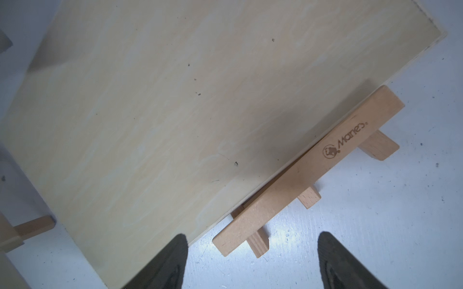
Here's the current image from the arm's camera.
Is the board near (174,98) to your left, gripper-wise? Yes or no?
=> Yes
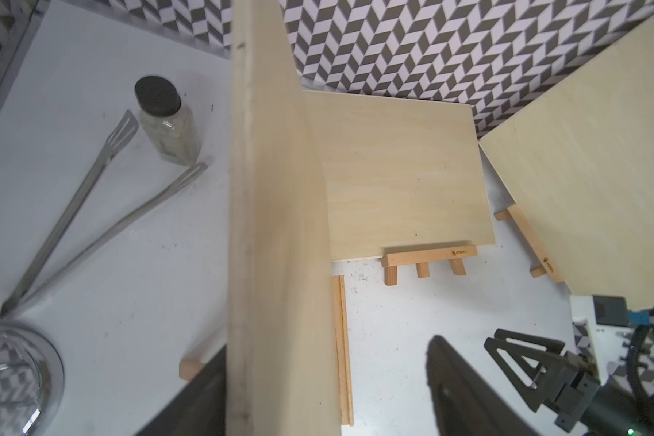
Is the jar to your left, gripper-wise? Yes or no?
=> Yes
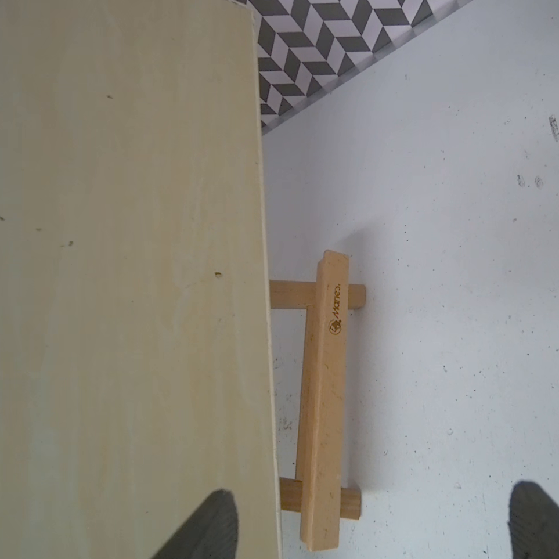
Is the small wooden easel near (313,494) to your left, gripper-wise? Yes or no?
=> Yes
